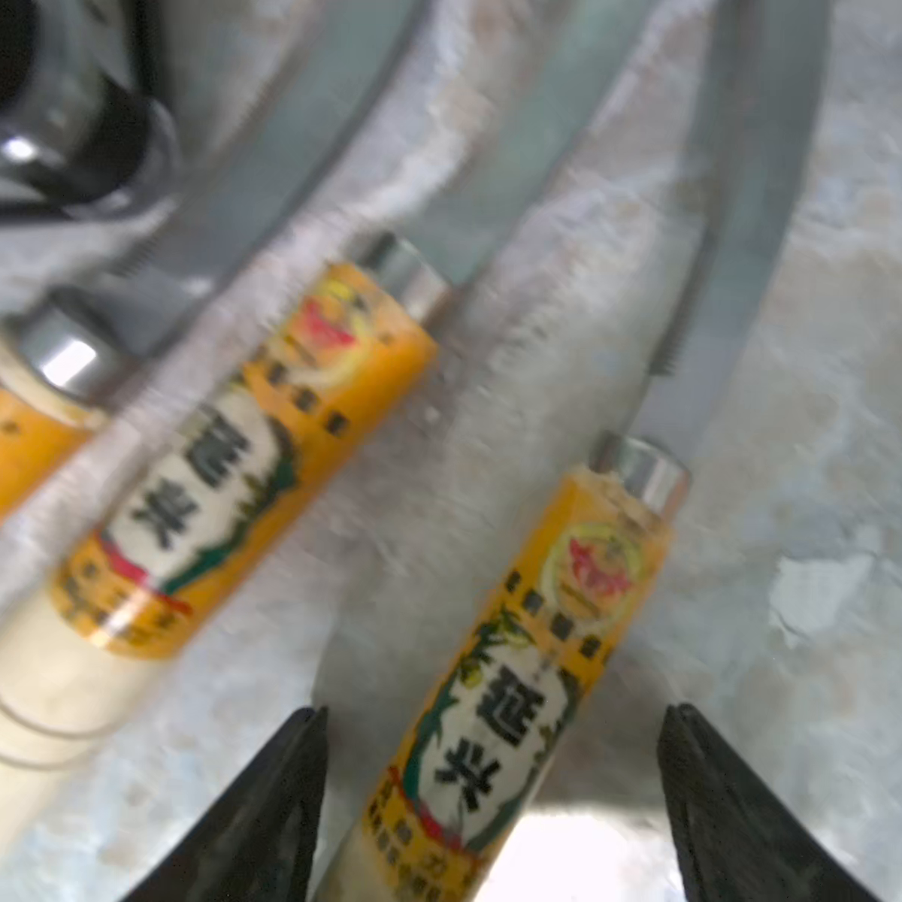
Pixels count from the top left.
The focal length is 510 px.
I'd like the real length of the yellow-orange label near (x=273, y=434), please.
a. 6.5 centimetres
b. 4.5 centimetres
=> a
